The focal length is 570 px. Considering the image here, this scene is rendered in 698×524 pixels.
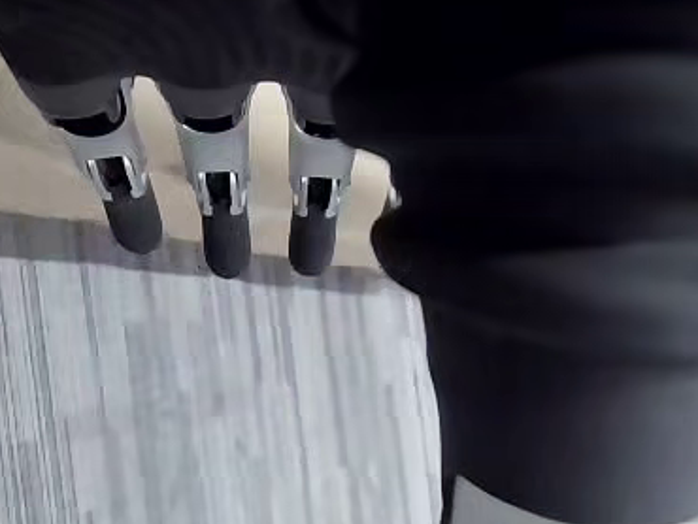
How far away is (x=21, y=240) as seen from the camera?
763 mm

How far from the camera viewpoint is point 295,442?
982mm

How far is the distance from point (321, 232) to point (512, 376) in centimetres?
12.4

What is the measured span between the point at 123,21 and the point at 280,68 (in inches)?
0.76

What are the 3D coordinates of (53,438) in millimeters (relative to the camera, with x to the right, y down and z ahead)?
(-393, 234, 726)

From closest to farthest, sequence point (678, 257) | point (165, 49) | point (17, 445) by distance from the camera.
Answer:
point (678, 257), point (165, 49), point (17, 445)

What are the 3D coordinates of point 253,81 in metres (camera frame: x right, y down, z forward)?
(-0.013, -0.023, 0.080)

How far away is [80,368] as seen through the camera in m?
0.77

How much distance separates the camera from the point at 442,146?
57 mm

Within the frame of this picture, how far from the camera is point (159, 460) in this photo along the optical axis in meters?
0.81

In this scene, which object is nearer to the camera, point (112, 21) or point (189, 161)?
point (112, 21)

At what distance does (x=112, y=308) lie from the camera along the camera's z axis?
0.82 meters

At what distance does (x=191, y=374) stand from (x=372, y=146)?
2.874 feet

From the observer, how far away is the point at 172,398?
2.783ft

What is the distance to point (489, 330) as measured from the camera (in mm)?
61

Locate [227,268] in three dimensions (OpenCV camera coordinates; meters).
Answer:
(-0.042, 0.003, 0.196)

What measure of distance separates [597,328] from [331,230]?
131mm

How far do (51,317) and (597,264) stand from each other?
829 mm

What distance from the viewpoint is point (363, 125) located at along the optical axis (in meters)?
0.06

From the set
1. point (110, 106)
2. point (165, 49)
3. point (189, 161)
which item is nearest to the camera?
point (165, 49)

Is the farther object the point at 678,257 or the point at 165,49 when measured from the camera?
the point at 165,49

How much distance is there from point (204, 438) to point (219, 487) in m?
0.08

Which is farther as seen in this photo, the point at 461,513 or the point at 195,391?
the point at 195,391
